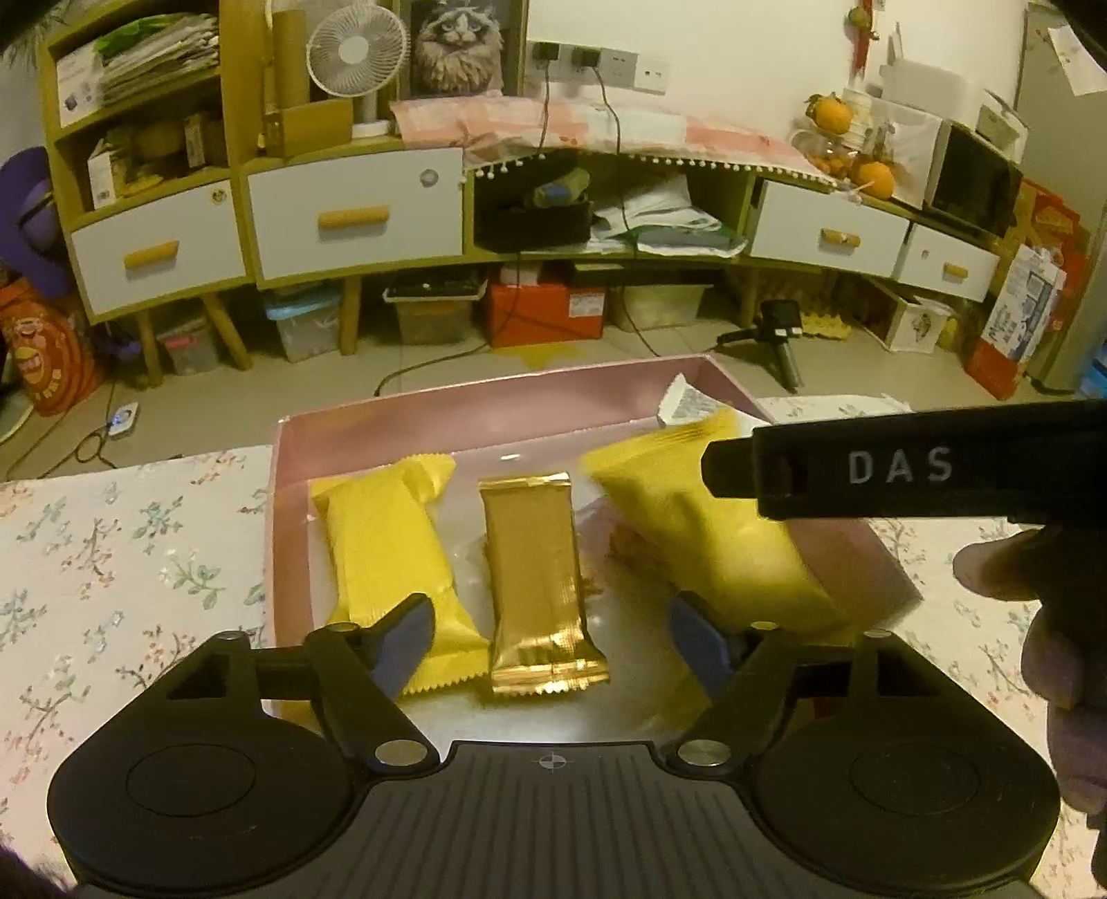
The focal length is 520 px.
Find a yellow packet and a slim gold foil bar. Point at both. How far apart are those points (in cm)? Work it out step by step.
Yellow packet: pixel (386, 548), depth ~ 19.0 cm
Slim gold foil bar: pixel (544, 651), depth ~ 16.0 cm
Gap in the image plane ~ 6.8 cm
Depth gap = 19.0 - 16.0 = 3.0 cm
Straight-line distance = sqrt(gap in the image plane**2 + depth gap**2) = sqrt(6.8**2 + 3.0**2) = 7.4 cm
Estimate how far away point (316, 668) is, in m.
0.08
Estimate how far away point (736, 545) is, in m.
0.16
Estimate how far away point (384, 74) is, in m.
0.65
